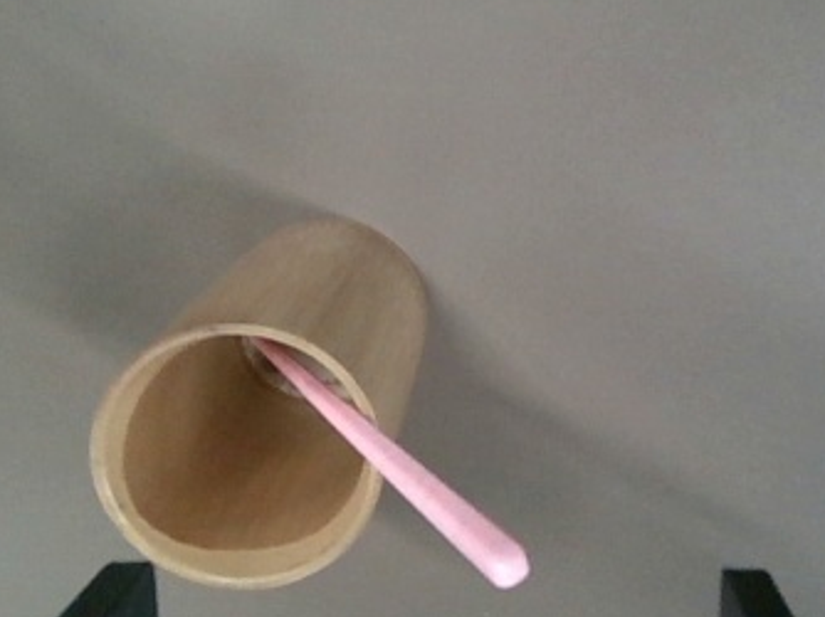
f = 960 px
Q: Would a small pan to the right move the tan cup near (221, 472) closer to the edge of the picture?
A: yes
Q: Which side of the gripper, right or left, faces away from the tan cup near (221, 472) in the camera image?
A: right
